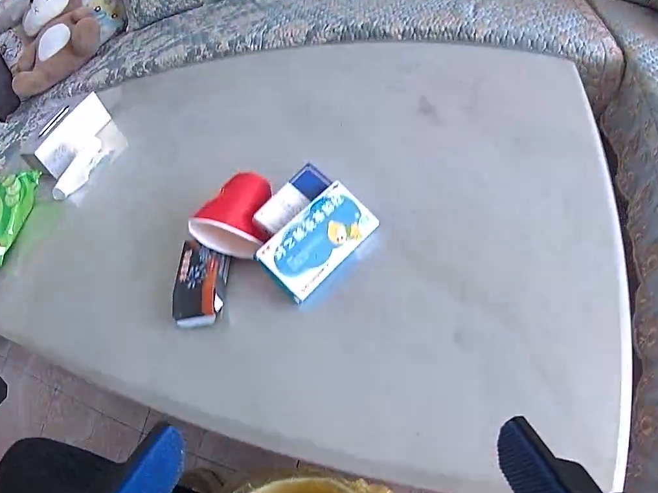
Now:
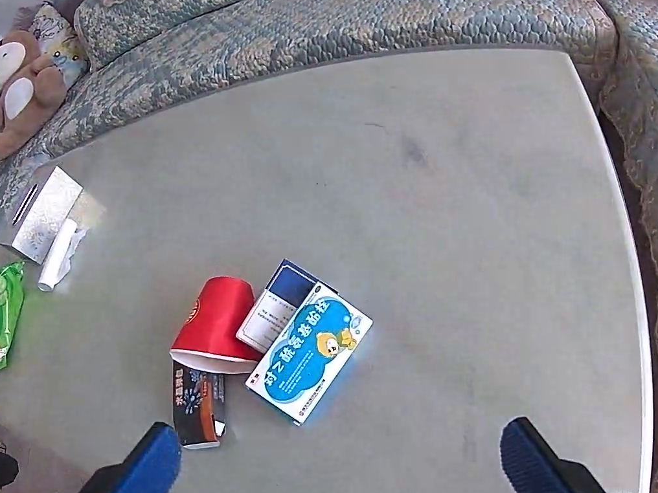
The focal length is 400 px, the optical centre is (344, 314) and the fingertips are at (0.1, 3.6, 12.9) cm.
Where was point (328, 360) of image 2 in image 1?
[336, 246]
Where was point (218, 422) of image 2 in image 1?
[218, 298]
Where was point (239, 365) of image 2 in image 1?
[250, 245]
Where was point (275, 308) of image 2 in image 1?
[292, 199]
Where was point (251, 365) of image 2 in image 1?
[262, 243]
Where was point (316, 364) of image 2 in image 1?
[324, 247]
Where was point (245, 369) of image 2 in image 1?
[254, 248]
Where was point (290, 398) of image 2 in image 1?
[295, 274]
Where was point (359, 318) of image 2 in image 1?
[368, 217]
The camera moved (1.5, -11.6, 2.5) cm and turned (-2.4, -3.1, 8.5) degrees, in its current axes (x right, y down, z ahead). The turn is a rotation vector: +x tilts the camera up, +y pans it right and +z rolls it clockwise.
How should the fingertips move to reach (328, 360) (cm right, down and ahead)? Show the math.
In image 1: (336, 246)
Lens distortion: small
Corrected for the turn = (336, 246) rotated by (2.4, 3.1, -8.5) degrees = (346, 229)
Disparity in y = 229 - 360 = -131 px
Pixels from centre = 229 - 314 = -85 px
Depth = (focal length * move down - pixels from centre * move ahead) / disparity = (400 * (-11.6) - (-85) * 2.5) / (-131) = (-4640 - (-212.5)) / (-131) = -4427.5 / (-131) = 33.8 cm
Right of the camera = (x - centre x) * depth / focal length = (328 - 344) * 33.8 / 400 = -1.4 cm
Down from the camera = (y - centre y) * depth / focal length = (360 - 314) * 33.8 / 400 = 3.9 cm
From the fingertips = (right, down, depth) - fingertips = (-1.4, 3.9, 33.8) - (0.1, 3.6, 12.9) = (-1.5, 0.3, 20.9) cm
Is that point where the fingertips would close? no
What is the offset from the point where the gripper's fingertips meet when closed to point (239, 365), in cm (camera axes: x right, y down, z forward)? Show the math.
In image 1: (250, 245)
Lens distortion: small
Corrected for the turn = (250, 245) rotated by (2.4, 3.1, -8.5) degrees = (262, 242)
Disparity in y = 242 - 365 = -123 px
Pixels from centre = 242 - 314 = -72 px
Depth = (focal length * move down - pixels from centre * move ahead) / disparity = (400 * (-11.6) - (-72) * 2.5) / (-123) = (-4640 - (-180)) / (-123) = -4460 / (-123) = 36.3 cm
Right of the camera ~ -9.8 cm
Down from the camera ~ 4.8 cm
From the fingertips = (right, down, depth) - fingertips = (-9.8, 4.8, 36.3) - (0.1, 3.6, 12.9) = (-9.9, 1.2, 23.4) cm
Is that point where the fingertips would close? no
